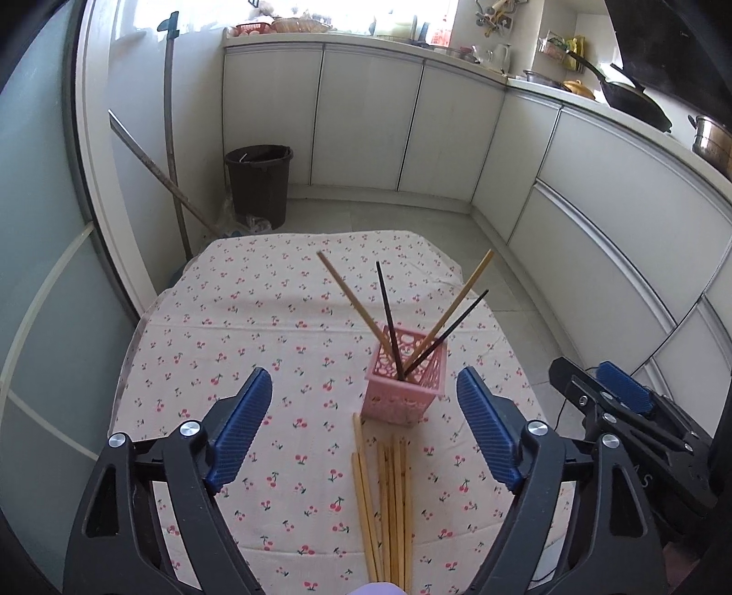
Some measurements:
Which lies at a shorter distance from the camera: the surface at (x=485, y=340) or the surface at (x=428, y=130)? the surface at (x=485, y=340)
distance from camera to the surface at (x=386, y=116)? 98.8 cm
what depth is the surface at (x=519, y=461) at 6.3 cm
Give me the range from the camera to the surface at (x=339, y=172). 115.9 cm
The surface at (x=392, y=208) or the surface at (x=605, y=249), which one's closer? the surface at (x=605, y=249)
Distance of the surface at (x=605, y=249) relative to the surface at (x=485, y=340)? 54.3 cm
